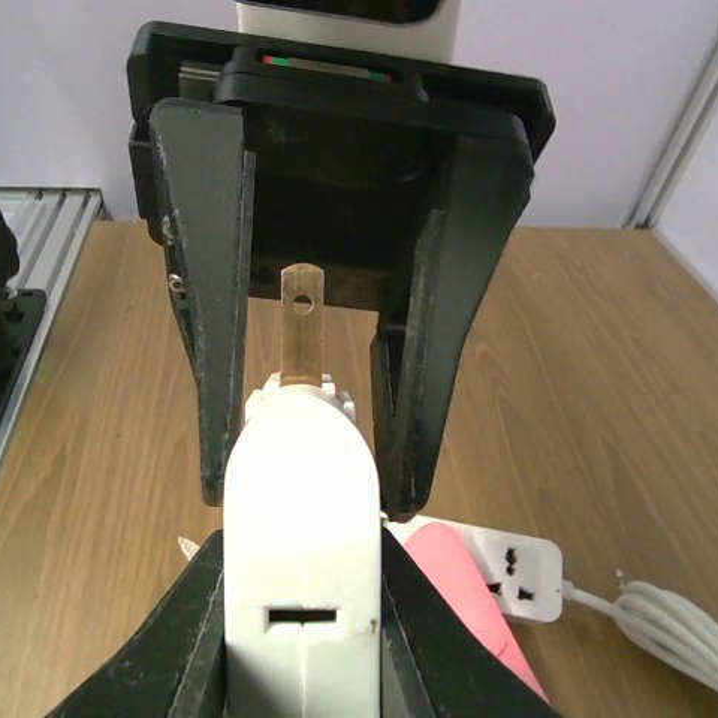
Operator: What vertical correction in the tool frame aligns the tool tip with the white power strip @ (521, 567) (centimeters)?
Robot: 20.1 centimeters down
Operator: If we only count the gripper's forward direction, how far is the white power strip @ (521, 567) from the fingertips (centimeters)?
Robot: 19.4 centimeters
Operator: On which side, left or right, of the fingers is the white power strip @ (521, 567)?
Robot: Right
